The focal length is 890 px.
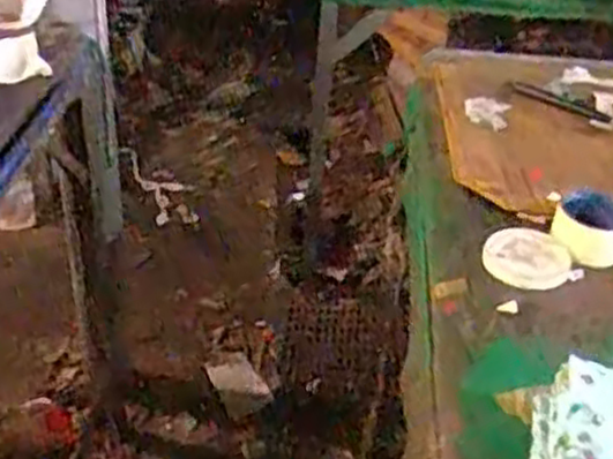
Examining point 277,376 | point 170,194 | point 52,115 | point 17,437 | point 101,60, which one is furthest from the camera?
point 170,194

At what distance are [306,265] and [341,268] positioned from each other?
0.128 meters

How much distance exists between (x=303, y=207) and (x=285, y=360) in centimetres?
78.0

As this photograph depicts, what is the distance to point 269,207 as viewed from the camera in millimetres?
2759

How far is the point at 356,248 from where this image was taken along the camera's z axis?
2.352 meters

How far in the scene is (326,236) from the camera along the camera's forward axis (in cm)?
245.5

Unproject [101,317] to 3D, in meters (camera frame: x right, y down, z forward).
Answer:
(-0.502, 0.216, 2.162)

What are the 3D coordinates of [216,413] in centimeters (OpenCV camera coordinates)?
(-20.2, 41.4, 198.8)

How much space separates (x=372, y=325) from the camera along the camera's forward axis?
202.1 cm

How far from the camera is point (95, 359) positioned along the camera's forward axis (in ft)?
6.952

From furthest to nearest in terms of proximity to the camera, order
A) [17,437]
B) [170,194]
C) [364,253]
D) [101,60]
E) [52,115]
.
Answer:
[170,194] > [364,253] > [17,437] > [101,60] > [52,115]

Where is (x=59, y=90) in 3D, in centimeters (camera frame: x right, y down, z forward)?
(-35.6, -20.0, 128.7)

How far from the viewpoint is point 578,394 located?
734 mm

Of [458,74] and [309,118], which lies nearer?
[458,74]

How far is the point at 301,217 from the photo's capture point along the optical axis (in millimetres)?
2754

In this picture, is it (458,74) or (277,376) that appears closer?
(458,74)

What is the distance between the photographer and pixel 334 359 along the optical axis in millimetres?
2030

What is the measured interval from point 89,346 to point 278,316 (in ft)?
1.521

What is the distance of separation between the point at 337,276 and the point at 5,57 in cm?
120.5

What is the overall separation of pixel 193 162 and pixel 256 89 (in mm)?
370

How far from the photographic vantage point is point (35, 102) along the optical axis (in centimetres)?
125.0

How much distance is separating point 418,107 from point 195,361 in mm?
1025

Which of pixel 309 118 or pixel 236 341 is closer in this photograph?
pixel 236 341
